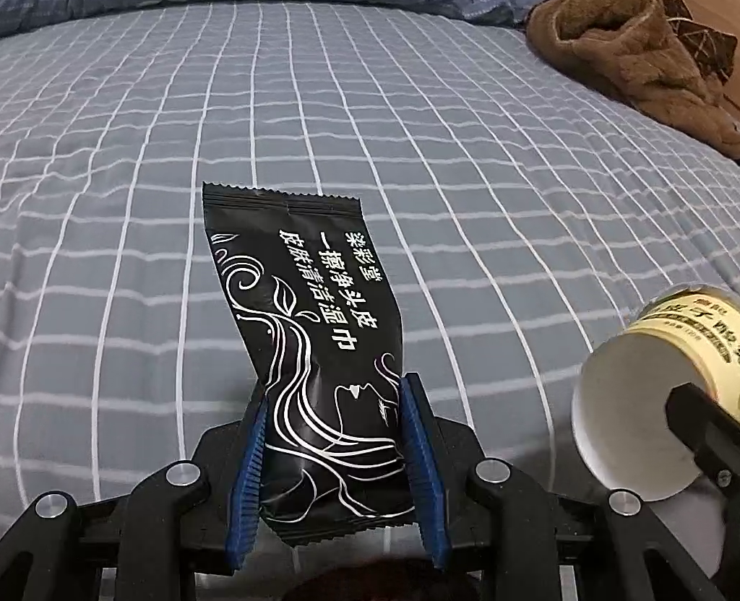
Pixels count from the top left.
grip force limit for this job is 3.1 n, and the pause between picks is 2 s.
How far is the cup seen at (693, 360) located from the black wet-wipe packet seen at (313, 347) (cm)?
Answer:
11.6cm
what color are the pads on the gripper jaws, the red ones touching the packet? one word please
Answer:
blue
Is the point at (553, 413) located more distant from the camera compared to the point seen at (629, 58)? Answer yes or no.
Answer:
no
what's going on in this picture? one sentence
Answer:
a black gripper with blue pads is holding a black packet with white line art over a grey checked bedspread, with a yellowish paper cup lying on its side to the right.
Estimate how far from the lens the cup seen at (693, 360) is. I need it in cm.
Answer:
11.1cm
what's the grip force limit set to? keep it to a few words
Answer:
3.1 n
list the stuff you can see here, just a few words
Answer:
black packet, paper cup, checked bedding, brown fuzzy fabric, gripper
How far is the point at (599, 163) beyond the point at (301, 562) as seen from the camera (cm)?
Answer:
25.7cm
